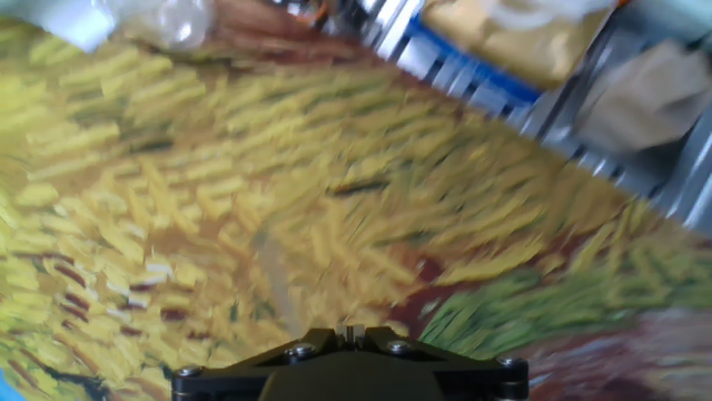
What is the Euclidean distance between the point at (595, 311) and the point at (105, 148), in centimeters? 47.6 centimeters
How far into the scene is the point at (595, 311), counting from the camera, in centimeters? 46.3 centimeters
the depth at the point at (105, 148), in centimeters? 46.8 centimeters
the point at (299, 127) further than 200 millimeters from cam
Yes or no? yes
